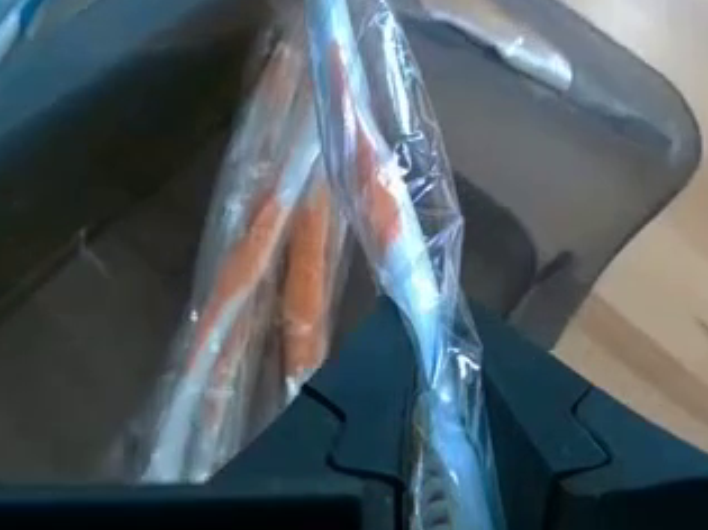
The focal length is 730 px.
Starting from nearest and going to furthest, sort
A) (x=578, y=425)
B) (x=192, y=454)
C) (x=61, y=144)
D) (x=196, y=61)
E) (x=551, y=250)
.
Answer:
(x=578, y=425)
(x=192, y=454)
(x=61, y=144)
(x=196, y=61)
(x=551, y=250)

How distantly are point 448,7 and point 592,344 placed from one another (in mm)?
122

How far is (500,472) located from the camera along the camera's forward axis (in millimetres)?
78

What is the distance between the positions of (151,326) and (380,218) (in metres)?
0.130

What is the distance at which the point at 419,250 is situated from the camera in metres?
0.108

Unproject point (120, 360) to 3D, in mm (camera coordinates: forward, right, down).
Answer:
(219, -68, 28)

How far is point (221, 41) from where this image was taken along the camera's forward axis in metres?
0.221

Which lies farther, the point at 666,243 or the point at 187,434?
the point at 666,243

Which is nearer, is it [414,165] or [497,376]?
[497,376]

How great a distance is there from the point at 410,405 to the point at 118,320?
0.551 ft

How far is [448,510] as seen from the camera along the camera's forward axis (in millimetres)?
82

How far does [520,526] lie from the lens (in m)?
0.073

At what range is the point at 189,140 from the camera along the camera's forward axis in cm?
24.7

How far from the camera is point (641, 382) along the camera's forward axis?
9.73 inches

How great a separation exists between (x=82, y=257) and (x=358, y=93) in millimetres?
132

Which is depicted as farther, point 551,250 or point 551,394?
point 551,250

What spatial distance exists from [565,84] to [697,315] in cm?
10.7

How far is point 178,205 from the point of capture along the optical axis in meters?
0.241

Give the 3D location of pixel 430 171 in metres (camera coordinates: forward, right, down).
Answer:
(0.118, 0.012, -0.015)

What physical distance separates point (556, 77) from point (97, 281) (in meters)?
0.151

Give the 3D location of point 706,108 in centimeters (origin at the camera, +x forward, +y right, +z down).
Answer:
(30.1, 14.9, -6.6)

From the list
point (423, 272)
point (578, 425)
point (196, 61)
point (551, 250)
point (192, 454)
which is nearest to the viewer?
point (578, 425)

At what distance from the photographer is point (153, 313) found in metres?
0.226
